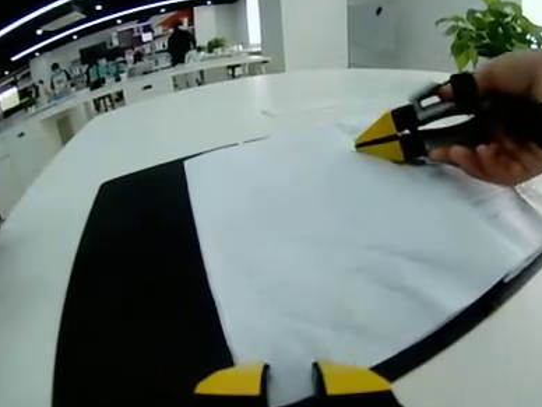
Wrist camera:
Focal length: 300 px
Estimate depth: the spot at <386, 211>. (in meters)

Roughly 0.201 m.

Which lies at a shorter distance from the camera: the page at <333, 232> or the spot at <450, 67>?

The page at <333, 232>.

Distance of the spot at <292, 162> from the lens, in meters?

It's roughly 0.289 m from the lens.

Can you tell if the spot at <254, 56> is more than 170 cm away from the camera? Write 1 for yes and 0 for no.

1

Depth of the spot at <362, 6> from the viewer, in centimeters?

That's 288.7 cm.

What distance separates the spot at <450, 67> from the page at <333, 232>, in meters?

It's about 2.892 m.

